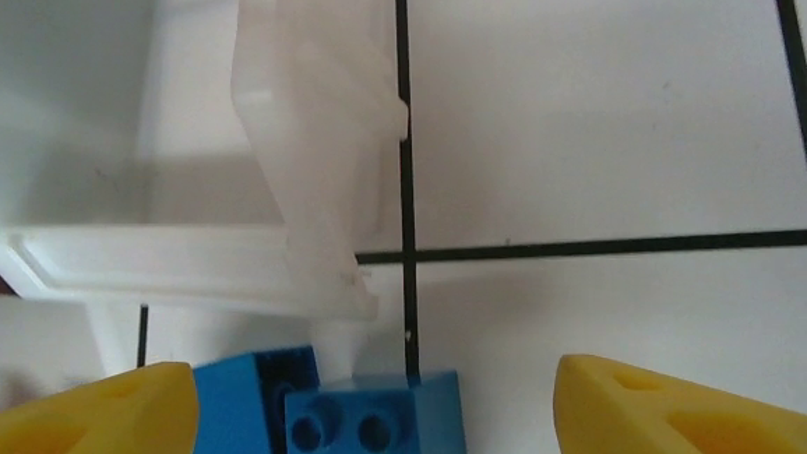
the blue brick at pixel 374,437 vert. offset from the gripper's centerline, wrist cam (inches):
1.2 down
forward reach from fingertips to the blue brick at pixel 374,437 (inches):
0.5
